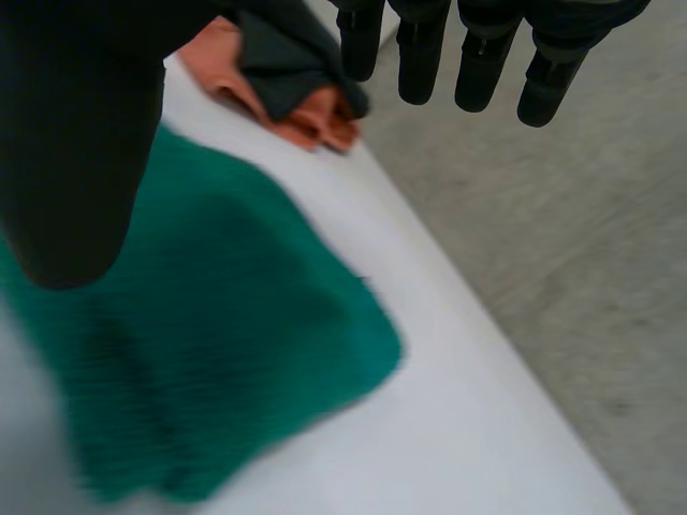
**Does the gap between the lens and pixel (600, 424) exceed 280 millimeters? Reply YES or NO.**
YES

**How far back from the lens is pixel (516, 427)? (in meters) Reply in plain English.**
Pixel (516, 427) has a depth from the camera of 0.447 meters.

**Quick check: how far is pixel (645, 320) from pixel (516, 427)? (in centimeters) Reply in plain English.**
The 3D distance between pixel (645, 320) and pixel (516, 427) comes to 28.7 centimeters.

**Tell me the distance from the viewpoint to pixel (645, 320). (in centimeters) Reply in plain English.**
Pixel (645, 320) is at a depth of 58.1 centimeters.

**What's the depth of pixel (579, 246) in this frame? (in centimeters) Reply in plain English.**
The depth of pixel (579, 246) is 64.0 centimeters.

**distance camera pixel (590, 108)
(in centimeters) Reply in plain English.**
The z-distance from the camera to pixel (590, 108) is 65.4 centimeters.

